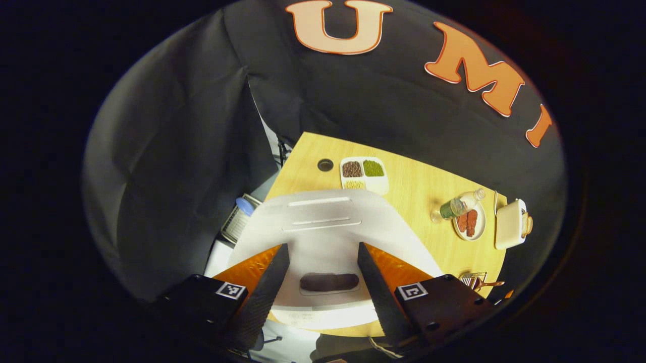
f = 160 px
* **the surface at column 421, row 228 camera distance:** 44.4 cm
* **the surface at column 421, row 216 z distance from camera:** 46.7 cm
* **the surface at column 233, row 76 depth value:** 46.7 cm
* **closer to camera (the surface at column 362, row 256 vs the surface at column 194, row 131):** The surface at column 362, row 256
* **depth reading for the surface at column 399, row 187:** 52.7 cm
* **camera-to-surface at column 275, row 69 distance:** 49.3 cm
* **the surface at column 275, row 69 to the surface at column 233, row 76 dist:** 19.1 cm
